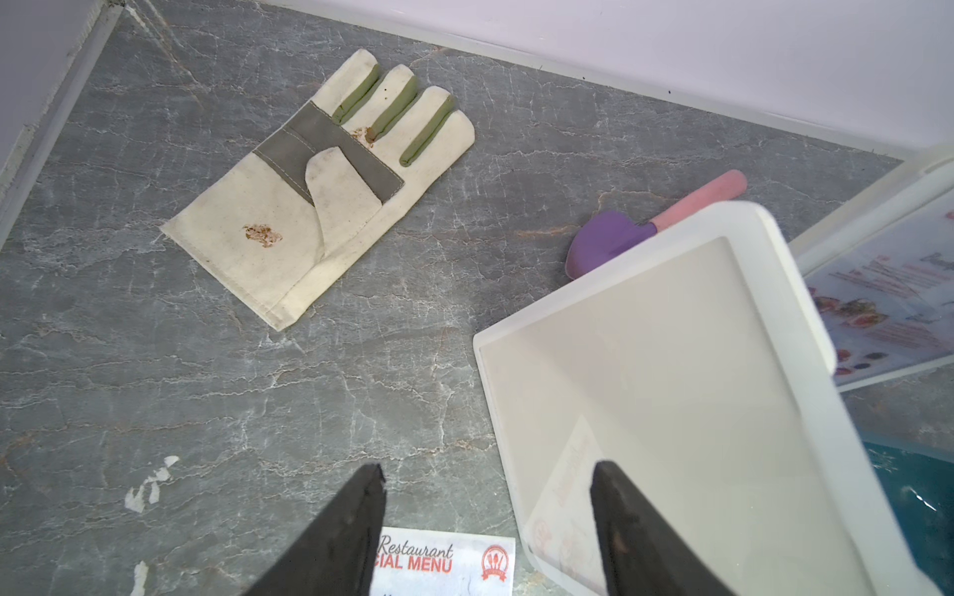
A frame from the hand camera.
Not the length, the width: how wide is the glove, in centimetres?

About 13.6 cm

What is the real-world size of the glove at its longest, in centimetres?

About 24.5 cm

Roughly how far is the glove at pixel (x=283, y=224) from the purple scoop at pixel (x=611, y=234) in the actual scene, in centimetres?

About 30.3 cm

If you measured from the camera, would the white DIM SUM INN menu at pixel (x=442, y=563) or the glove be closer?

The white DIM SUM INN menu

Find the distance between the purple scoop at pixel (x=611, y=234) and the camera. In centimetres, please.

About 33.2 cm

